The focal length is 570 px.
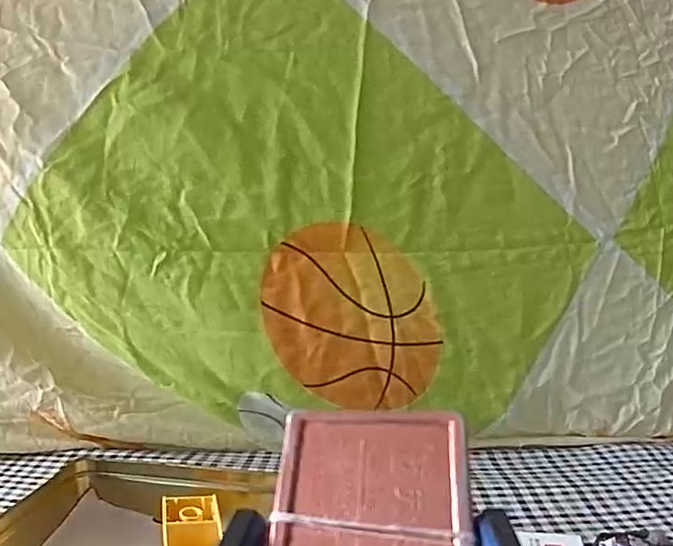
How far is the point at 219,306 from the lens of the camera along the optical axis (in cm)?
44.8

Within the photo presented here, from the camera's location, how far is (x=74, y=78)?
1.388ft

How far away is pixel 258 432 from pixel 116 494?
0.171 metres

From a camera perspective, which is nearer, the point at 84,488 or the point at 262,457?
the point at 84,488

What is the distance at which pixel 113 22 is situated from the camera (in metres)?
0.425

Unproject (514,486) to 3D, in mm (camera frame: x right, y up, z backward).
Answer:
(148, -174, -423)

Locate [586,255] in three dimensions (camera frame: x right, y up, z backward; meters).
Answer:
(0.231, 0.023, -0.489)

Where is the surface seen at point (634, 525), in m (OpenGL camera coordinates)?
(0.225, -0.181, -0.345)

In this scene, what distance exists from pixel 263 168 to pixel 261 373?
168mm

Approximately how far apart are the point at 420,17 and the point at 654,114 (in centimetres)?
25.4

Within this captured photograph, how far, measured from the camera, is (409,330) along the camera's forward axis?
46.9cm

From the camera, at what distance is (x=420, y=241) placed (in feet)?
1.535

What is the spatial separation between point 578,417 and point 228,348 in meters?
0.342

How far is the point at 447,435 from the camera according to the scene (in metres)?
0.121

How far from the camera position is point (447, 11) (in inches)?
18.30

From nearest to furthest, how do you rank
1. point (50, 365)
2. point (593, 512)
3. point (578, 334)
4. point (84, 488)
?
point (84, 488) < point (593, 512) < point (50, 365) < point (578, 334)

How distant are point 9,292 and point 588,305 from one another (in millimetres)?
533

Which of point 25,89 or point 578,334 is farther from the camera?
point 578,334

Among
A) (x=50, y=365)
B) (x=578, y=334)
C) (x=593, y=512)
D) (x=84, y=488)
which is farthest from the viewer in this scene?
(x=578, y=334)

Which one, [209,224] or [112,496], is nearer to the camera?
[112,496]

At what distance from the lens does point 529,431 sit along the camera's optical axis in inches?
19.64

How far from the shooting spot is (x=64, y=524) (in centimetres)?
30.3

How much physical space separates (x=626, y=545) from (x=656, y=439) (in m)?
0.318
